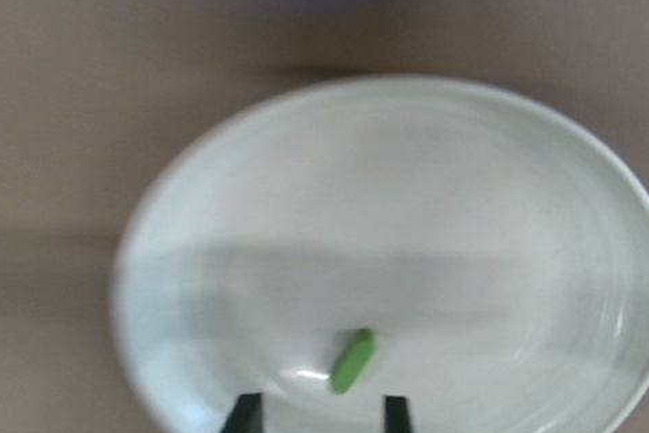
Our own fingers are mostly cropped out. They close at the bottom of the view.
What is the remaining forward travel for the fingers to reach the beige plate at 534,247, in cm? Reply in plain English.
The gripper's remaining advance to be level with the beige plate at 534,247 is 3.4 centimeters.
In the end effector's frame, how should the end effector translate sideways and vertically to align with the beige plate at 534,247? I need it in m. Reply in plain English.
Aligning the claw with the beige plate at 534,247 in the gripper's own frame takes 0.075 meters right and 0.051 meters up.
